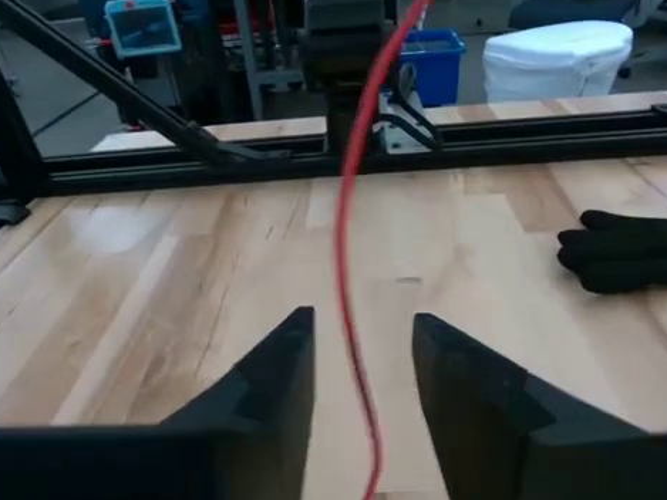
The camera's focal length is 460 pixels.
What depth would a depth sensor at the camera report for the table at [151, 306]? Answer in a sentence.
Looking through the camera, the table at [151, 306] is about 33.2 cm away.
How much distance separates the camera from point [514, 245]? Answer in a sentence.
In camera coordinates, point [514, 245] has a depth of 35.4 cm.
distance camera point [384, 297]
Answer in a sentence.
The distance from the camera to point [384, 297] is 31.9 cm.
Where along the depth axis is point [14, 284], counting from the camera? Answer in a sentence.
Seen from the camera, point [14, 284] lies at a depth of 36.8 cm.
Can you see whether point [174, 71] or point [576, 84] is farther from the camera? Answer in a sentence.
Comparing how far point [174, 71] and point [576, 84] are from the camera, the farther is point [174, 71].
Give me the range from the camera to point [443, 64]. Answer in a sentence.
The distance between the lens and point [443, 64] is 170.8 cm.
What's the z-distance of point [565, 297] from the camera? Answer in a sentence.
Point [565, 297] has a depth from the camera of 30.3 cm.
